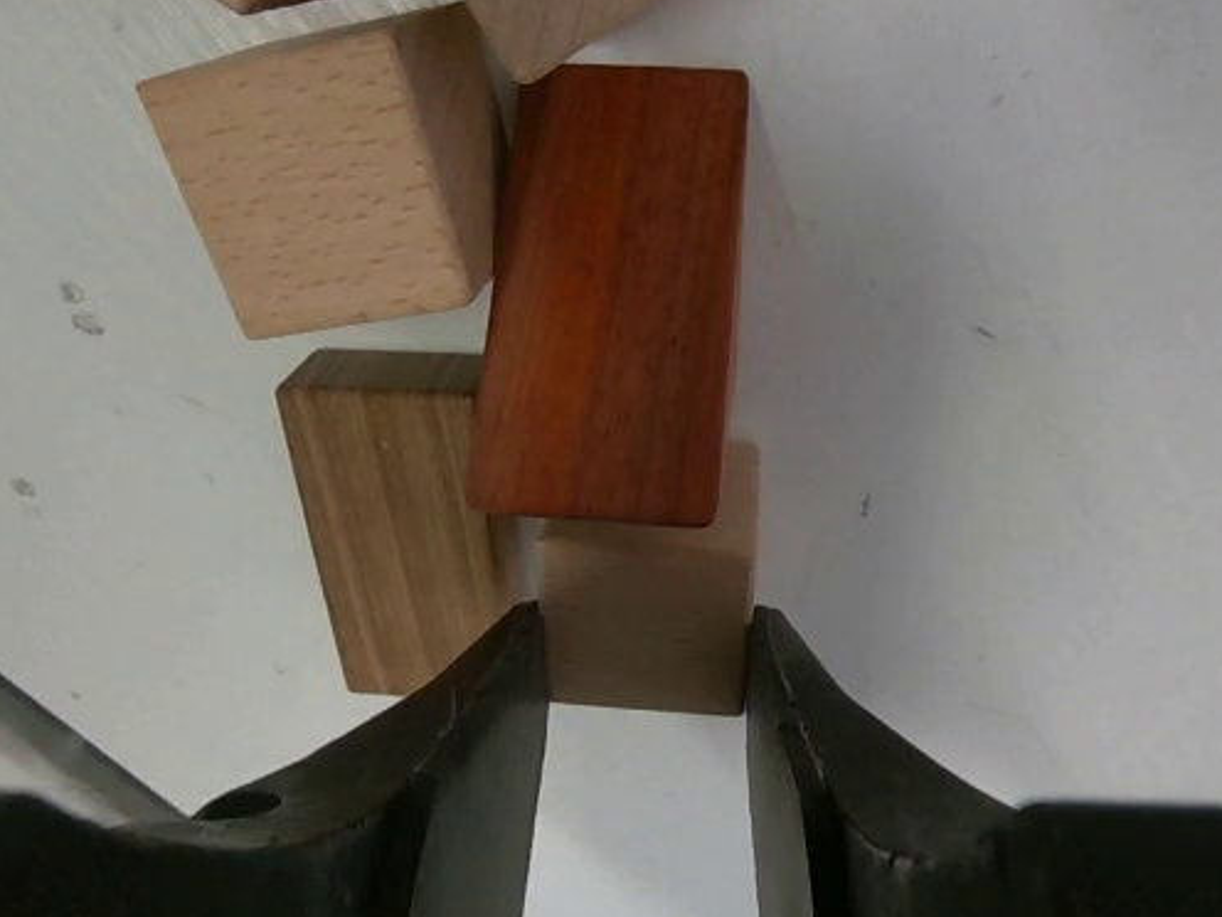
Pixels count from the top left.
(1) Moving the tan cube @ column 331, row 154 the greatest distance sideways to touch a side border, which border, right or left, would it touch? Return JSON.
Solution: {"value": "right"}
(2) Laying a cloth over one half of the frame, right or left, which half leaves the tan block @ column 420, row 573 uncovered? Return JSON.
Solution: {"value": "right"}
